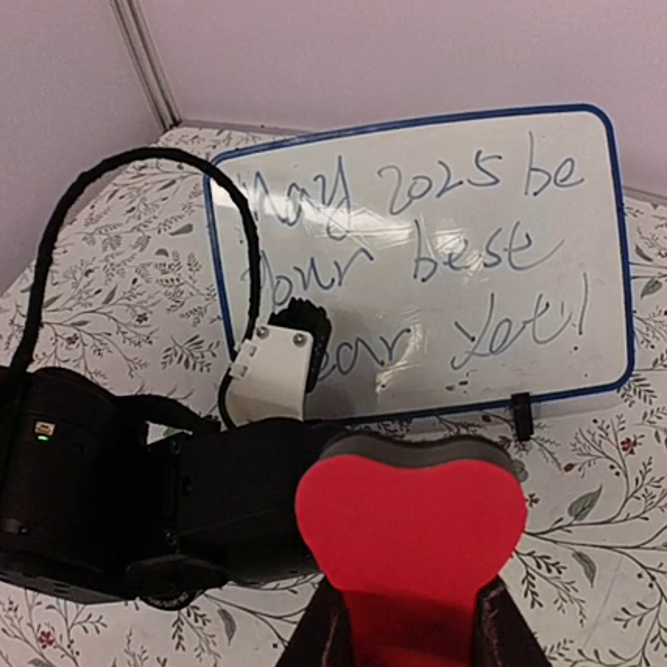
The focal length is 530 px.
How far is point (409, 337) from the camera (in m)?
0.372
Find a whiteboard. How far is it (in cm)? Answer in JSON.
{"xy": [458, 239], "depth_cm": 36.1}
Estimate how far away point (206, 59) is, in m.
0.686
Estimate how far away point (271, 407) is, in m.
0.286
